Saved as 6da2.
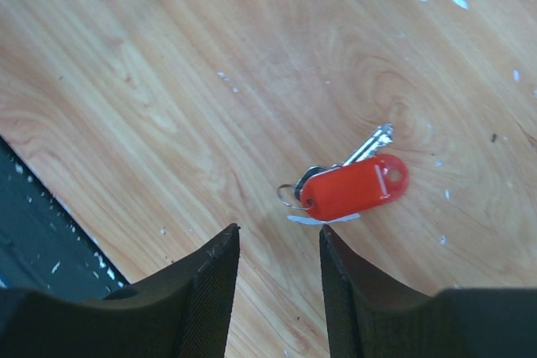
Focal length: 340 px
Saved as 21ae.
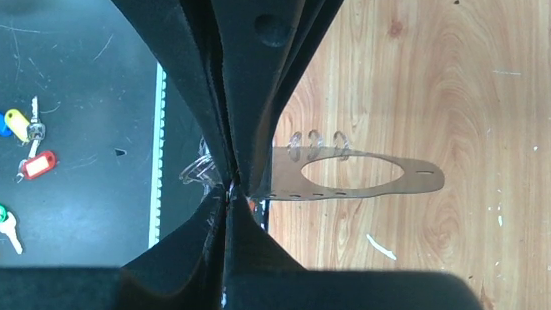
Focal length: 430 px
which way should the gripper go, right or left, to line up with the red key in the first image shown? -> right
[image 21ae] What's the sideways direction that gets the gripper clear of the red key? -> right
